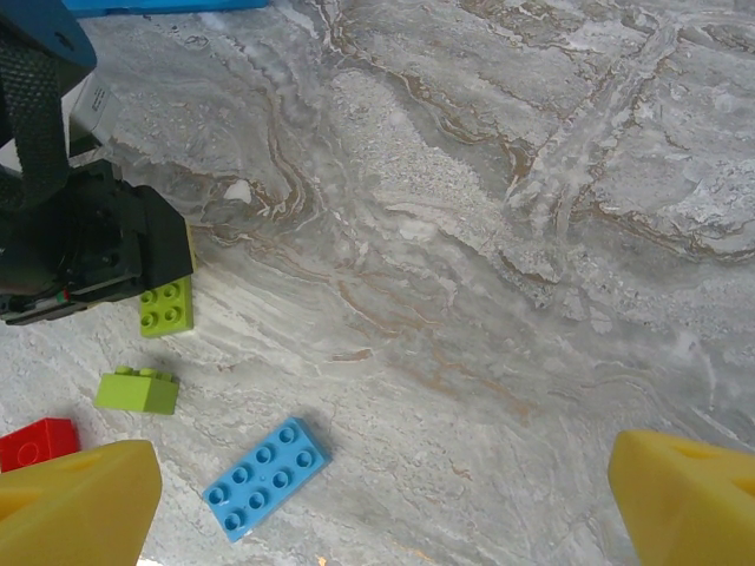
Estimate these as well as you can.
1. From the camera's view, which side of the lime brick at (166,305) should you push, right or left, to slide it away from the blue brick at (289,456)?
Right
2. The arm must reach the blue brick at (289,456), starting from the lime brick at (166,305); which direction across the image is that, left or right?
Right
